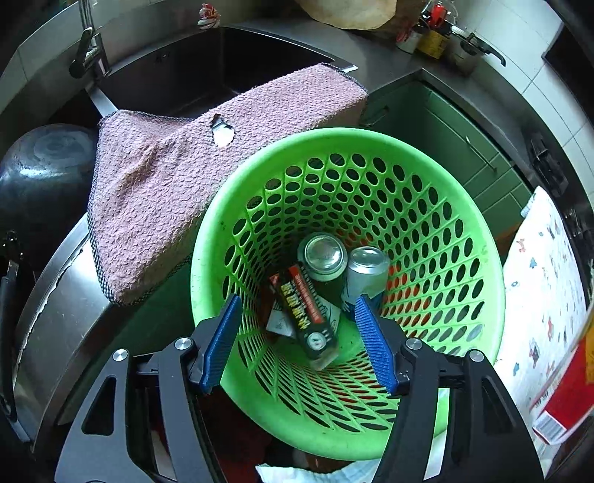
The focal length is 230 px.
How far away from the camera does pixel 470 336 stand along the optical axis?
164 mm

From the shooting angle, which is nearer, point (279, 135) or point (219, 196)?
point (219, 196)

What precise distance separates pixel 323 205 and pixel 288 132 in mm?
100

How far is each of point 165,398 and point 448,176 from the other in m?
0.269

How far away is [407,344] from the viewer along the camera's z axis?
0.234ft

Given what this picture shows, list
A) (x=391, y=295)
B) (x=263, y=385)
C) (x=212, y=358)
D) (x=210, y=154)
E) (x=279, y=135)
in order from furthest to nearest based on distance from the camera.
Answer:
(x=391, y=295) → (x=279, y=135) → (x=210, y=154) → (x=263, y=385) → (x=212, y=358)

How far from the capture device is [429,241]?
0.246 meters

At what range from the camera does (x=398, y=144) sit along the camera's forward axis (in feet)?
0.645

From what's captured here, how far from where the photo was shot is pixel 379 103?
386 millimetres

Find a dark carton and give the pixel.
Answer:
(308, 316)

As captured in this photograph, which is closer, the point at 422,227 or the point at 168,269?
the point at 168,269

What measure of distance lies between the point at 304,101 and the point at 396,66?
0.337 meters

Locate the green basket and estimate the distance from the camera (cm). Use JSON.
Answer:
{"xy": [463, 260], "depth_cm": 20.4}

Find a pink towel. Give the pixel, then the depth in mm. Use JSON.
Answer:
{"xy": [178, 193], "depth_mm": 167}

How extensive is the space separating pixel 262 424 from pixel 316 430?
3.5 cm

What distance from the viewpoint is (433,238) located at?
0.241 metres

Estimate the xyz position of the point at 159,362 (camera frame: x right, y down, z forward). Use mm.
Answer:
(-48, 43, 60)

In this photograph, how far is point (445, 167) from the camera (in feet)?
1.975

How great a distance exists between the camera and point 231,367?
0.108m

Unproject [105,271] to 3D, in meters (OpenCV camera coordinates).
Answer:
(-0.153, 0.025, 0.132)
